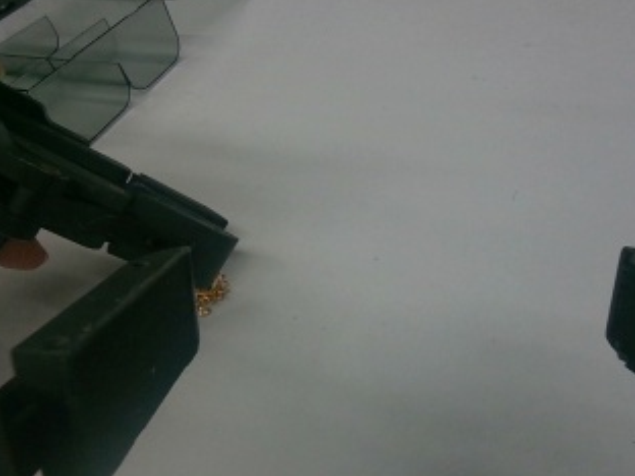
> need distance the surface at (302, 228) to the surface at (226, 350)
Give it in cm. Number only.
6.4
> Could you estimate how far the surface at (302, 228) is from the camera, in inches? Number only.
8.1
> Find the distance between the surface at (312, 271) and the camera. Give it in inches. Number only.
7.4
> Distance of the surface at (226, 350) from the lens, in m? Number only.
0.173
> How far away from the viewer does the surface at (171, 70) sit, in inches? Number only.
13.2
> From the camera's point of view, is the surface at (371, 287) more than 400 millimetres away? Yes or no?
No.
